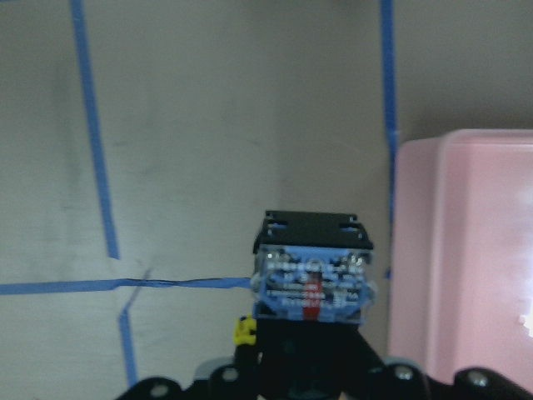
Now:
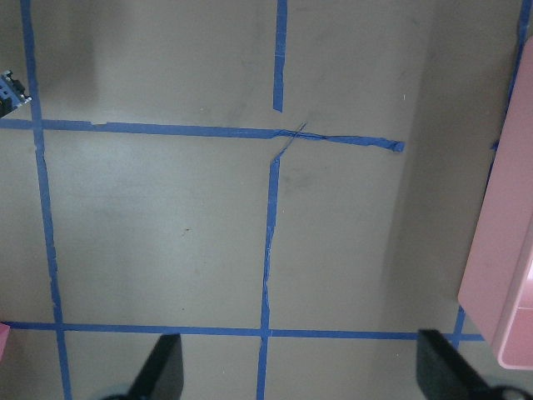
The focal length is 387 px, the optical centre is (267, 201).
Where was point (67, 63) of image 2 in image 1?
out of view
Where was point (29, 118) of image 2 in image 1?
out of view
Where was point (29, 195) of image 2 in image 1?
out of view
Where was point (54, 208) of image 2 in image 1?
out of view
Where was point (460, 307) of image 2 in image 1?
out of view
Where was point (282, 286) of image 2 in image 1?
out of view
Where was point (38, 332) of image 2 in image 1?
out of view
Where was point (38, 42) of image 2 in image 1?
out of view
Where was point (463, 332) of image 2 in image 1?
out of view
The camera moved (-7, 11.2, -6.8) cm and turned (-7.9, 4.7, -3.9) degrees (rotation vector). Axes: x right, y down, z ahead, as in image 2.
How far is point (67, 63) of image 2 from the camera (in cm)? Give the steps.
Match in image 1: out of view, so can't triangulate
Depth by eye ~ 37.3 cm
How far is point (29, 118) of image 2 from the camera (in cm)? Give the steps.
Match in image 1: out of view, so can't triangulate
Depth by eye ~ 38.7 cm
